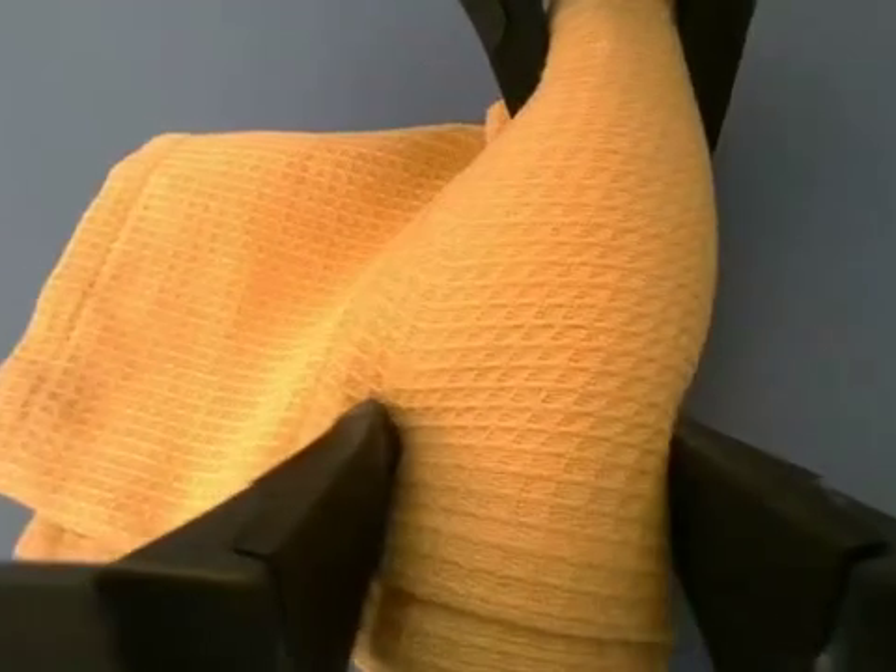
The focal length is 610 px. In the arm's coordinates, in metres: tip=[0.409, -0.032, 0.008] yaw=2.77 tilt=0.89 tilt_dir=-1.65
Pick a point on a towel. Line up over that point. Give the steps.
Towel: pixel (452, 269)
Where the gripper would land: (520, 449)
Offset right in the image ~ -0.005 m
Offset up in the image ~ 0.025 m
Image right, in the arm's axes = (cos(yaw), sin(yaw)) = (cos(2.77), sin(2.77)) = (-0.932, 0.363)
Image up, in the arm's axes = (-sin(yaw), cos(yaw)) = (-0.363, -0.932)
Move = offset right * image right + offset up * image up = -0.005 * (-0.932, 0.363) + 0.025 * (-0.363, -0.932) = (-0.004, -0.025) m
Goal = tip + move = (0.409, -0.032) + (-0.004, -0.025) = (0.405, -0.057) m
Distance to move = sqrt((-0.004)**2 + (-0.025)**2) = 0.025 m
Lined up before the move (within 0.02 m)? 0.025 >= 0.02, so no
